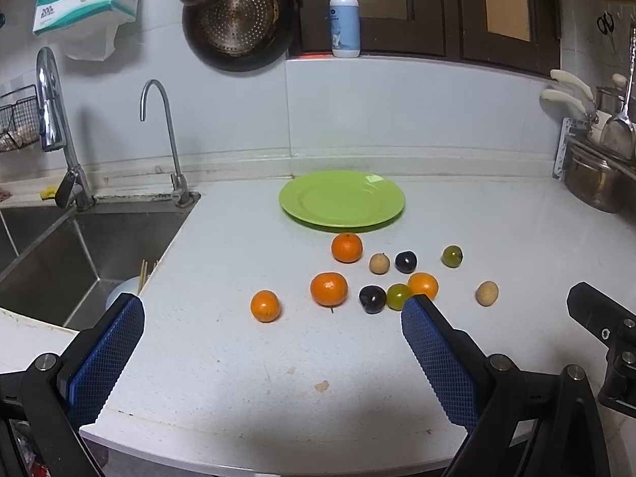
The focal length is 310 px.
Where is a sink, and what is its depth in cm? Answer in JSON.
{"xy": [47, 259], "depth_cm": 54.3}
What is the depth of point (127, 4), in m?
0.464
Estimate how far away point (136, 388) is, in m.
0.237
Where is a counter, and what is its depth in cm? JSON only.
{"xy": [225, 371], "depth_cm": 25.9}
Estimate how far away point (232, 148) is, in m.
0.660
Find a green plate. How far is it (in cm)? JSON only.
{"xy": [341, 198], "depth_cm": 54.7}
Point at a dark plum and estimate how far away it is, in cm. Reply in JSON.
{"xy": [373, 299], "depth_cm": 30.1}
